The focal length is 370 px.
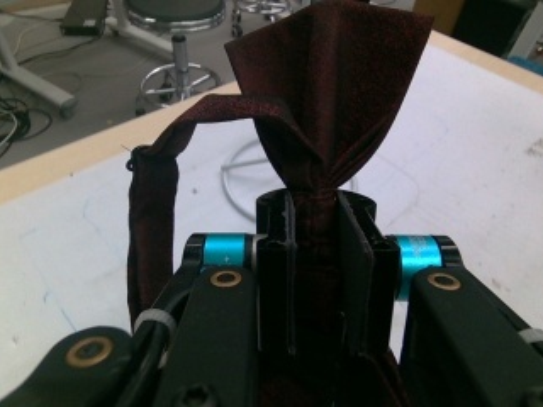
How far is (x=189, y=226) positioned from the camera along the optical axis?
1.085 ft

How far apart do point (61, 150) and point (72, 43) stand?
6.083ft

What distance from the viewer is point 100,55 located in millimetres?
1839

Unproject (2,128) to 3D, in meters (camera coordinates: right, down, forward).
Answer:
(-1.021, -0.287, 1.403)

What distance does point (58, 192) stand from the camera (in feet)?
1.133

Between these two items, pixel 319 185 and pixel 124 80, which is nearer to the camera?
pixel 319 185

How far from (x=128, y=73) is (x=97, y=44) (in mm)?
342

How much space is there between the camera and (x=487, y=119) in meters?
0.486

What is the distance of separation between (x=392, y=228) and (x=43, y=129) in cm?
149.6

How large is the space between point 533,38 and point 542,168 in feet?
5.781

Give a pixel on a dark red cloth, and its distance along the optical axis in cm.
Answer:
(333, 94), 8.6 cm

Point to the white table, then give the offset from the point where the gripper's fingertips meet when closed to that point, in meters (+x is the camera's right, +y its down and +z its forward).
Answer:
(511,221), offset (0.230, 0.010, 0.251)

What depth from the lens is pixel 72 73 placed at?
67.28 inches

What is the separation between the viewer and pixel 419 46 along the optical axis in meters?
0.082

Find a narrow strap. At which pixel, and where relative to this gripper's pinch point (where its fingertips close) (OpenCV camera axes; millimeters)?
(150, 211), offset (-46, -5, -8)

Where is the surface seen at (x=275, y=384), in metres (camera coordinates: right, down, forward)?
(0.001, 0.044, 0.089)

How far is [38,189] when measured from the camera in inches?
14.62

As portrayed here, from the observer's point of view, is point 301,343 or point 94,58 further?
point 94,58

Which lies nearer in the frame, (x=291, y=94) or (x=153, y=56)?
(x=291, y=94)

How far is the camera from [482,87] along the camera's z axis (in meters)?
0.544

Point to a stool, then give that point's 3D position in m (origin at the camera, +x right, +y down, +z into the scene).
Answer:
(172, 17), at (-0.289, -0.542, 1.074)
